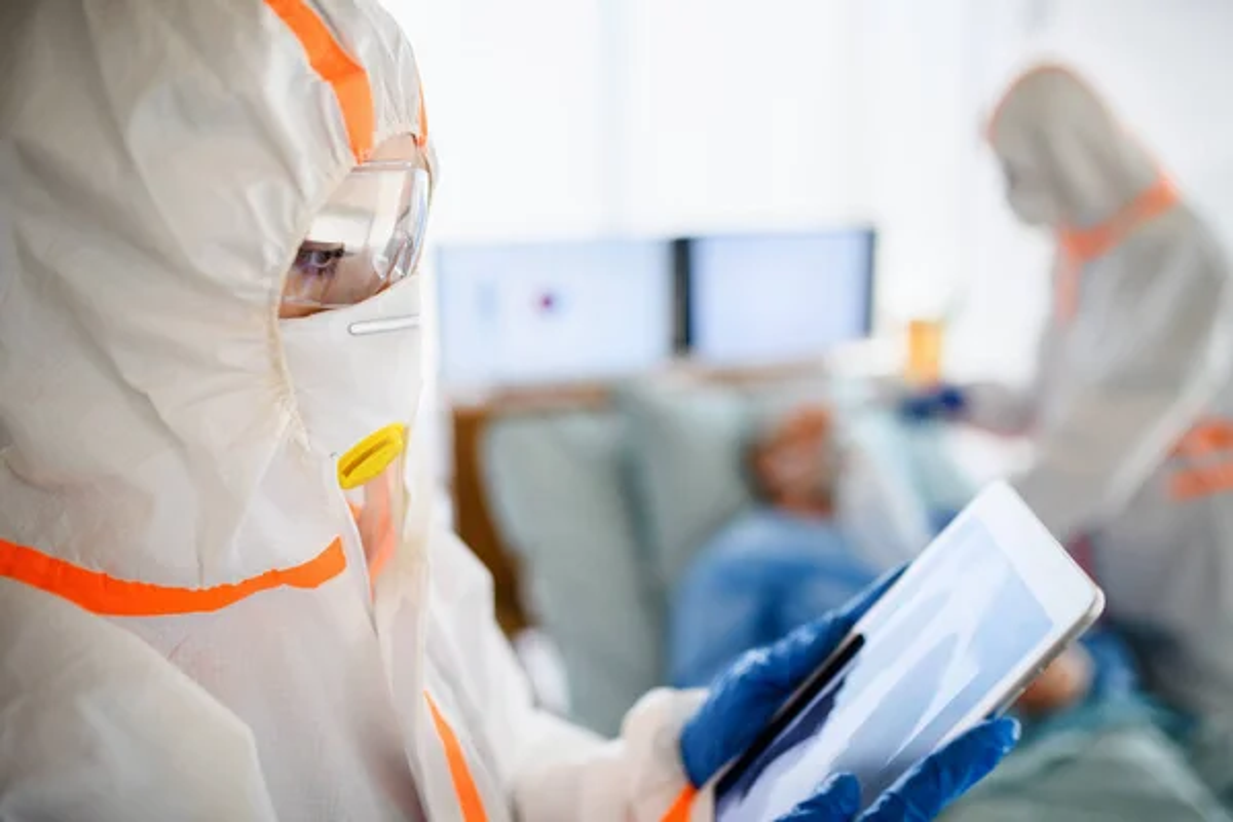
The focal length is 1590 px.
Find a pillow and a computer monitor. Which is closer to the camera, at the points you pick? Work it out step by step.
Pillow: at (580, 551), depth ≈ 262.2 cm
Computer monitor: at (553, 311), depth ≈ 288.4 cm
Compare the depths: 262.2 < 288.4
Closer to the camera: pillow
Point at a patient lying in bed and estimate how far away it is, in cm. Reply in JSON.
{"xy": [814, 570], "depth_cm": 236.9}
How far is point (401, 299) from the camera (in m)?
1.51
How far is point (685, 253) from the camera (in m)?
2.96
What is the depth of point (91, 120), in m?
1.40
